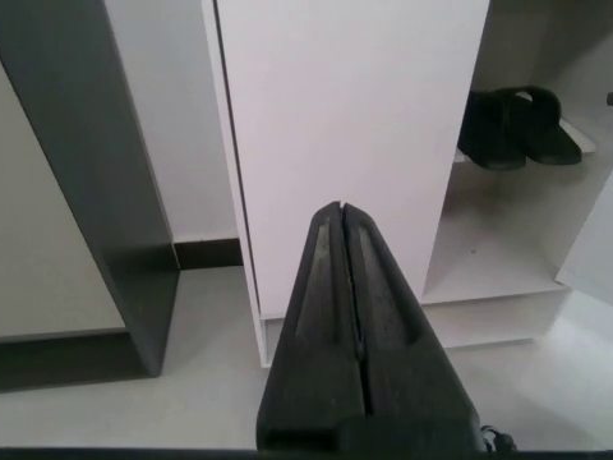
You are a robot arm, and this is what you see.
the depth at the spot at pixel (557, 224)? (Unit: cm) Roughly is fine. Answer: Somewhere near 66 centimetres.
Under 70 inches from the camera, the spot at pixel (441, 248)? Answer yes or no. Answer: yes
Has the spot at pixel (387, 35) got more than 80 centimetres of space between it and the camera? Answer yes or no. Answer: no
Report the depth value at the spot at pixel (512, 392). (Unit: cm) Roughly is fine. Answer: Looks like 68 centimetres.
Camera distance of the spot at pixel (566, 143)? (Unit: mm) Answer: The spot at pixel (566, 143) sits about 555 millimetres away.
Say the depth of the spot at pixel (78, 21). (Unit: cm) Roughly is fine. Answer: Close to 51 centimetres.
